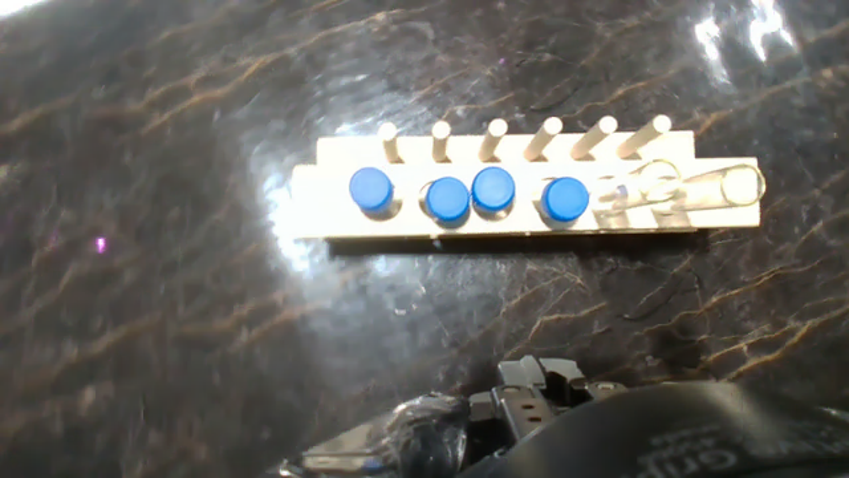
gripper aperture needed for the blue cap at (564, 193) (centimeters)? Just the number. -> 2.1
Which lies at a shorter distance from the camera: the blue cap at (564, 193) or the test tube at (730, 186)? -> test tube
